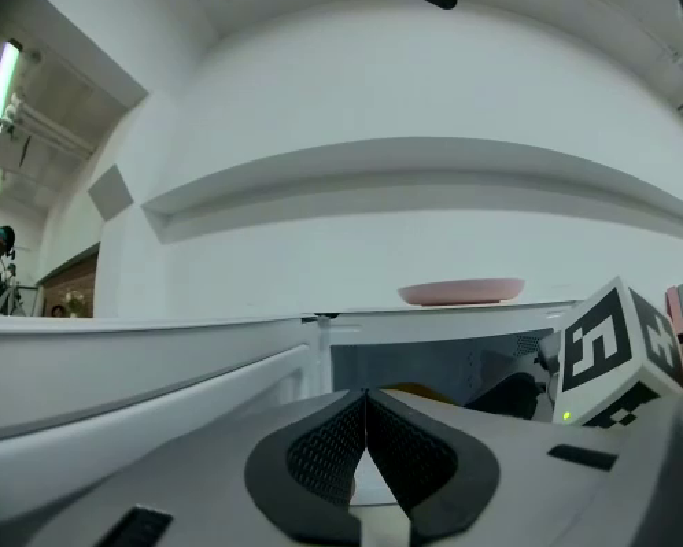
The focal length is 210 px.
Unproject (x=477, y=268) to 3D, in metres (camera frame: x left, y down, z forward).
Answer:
(-0.425, -0.021, 0.568)

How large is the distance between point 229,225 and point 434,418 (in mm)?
905

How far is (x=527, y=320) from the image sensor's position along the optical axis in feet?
0.602

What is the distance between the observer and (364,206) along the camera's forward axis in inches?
26.56

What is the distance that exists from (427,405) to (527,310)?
0.209 metres

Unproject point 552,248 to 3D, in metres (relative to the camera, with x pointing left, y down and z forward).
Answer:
(-0.728, -0.098, 0.513)

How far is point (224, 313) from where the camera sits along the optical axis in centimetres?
73.4

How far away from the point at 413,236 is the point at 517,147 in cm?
44.8

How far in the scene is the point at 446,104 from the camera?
502mm

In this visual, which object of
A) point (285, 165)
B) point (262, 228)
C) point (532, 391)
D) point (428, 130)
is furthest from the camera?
point (262, 228)

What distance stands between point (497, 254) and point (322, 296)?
58.4 centimetres

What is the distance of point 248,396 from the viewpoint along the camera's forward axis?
3.50 inches

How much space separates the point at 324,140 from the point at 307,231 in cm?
29.3

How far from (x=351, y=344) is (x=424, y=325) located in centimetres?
7.6

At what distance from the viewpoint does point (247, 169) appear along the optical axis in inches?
25.65

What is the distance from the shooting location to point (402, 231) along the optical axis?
0.636m

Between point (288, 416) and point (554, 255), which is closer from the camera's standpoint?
point (288, 416)

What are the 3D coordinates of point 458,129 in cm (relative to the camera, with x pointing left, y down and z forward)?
(-32.9, -42.7, 48.1)

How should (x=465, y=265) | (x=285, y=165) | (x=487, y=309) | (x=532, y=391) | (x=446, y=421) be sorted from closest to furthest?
(x=446, y=421) < (x=532, y=391) < (x=487, y=309) < (x=465, y=265) < (x=285, y=165)

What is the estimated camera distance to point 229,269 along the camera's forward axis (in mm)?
756

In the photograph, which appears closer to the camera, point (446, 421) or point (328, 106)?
point (446, 421)

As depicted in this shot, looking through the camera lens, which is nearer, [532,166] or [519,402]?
[519,402]

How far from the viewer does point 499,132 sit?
0.453 metres
